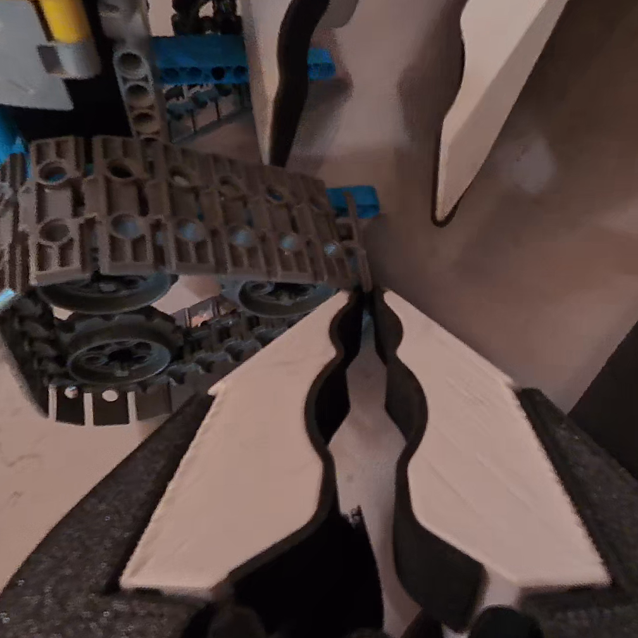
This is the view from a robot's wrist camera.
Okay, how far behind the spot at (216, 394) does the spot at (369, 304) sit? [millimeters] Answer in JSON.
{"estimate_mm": 47}

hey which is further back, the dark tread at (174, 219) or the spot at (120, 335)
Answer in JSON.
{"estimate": "spot at (120, 335)"}

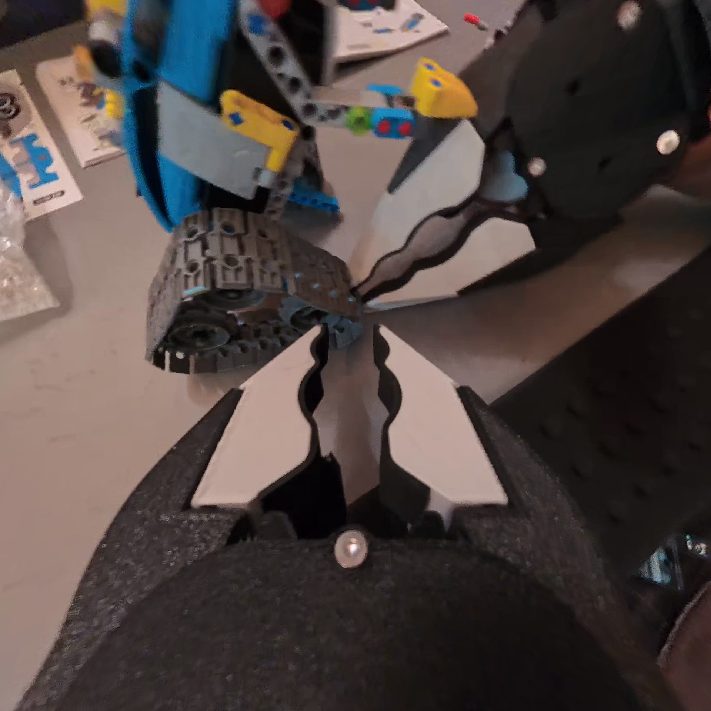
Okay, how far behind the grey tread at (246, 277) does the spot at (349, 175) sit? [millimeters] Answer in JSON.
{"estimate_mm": 128}

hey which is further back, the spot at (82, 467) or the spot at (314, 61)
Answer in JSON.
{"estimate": "spot at (82, 467)"}

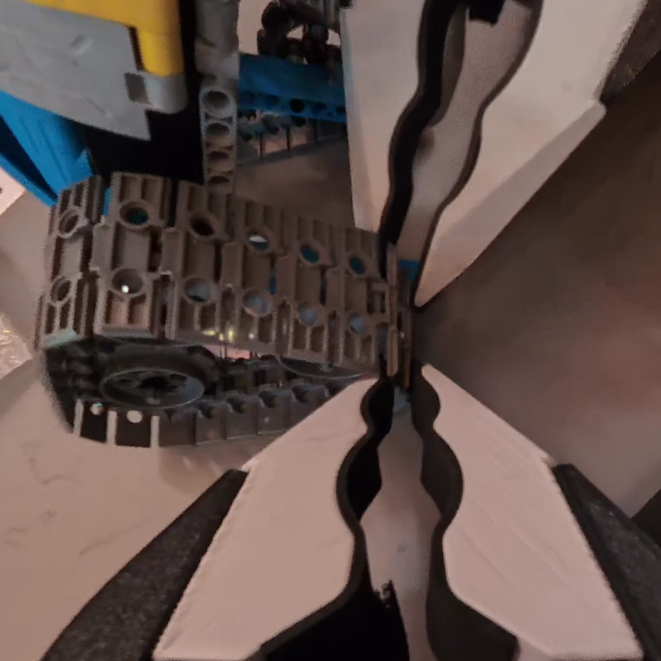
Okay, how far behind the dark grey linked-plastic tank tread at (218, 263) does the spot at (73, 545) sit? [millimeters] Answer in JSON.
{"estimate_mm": 71}

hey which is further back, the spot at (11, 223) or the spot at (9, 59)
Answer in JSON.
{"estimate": "spot at (11, 223)"}

